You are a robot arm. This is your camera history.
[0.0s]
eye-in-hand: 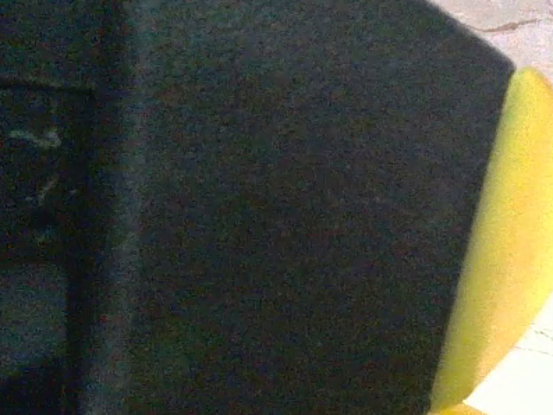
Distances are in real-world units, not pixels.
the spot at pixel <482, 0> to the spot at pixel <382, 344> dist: 0.117m
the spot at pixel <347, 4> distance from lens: 0.041m
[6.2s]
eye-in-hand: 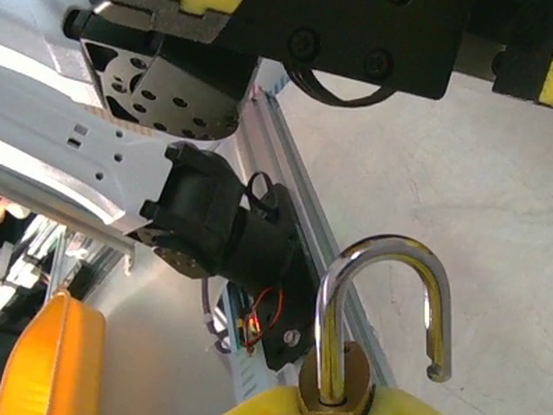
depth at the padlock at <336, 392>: 0.081m
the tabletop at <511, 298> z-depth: 0.310m
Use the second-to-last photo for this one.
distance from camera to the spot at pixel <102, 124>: 0.044m
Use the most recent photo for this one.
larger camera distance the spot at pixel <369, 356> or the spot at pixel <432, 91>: the spot at pixel <369, 356>
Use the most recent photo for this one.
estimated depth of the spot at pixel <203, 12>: 0.077m
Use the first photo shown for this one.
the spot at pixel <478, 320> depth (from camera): 0.051m
